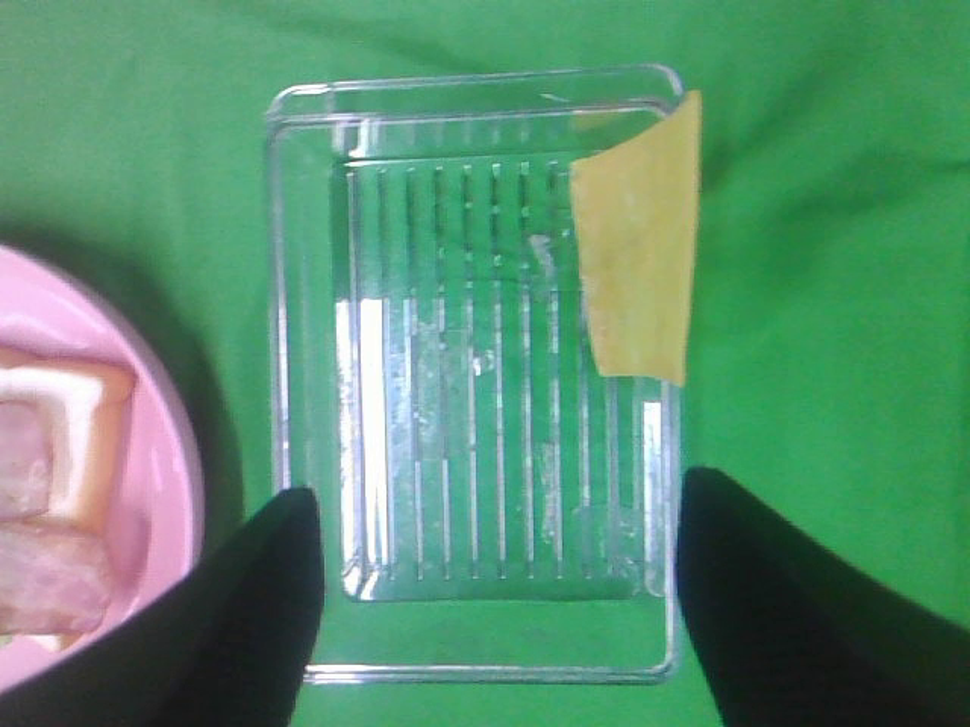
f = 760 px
(1) Swiping the bread slice at [79, 394] toward the gripper: left or right, from the camera's view?
Solution: Right.
(2) Suppose the picture is rotated 270 degrees clockwise. Is the bread slice at [79, 394] then in the top or bottom half?
Solution: Bottom.
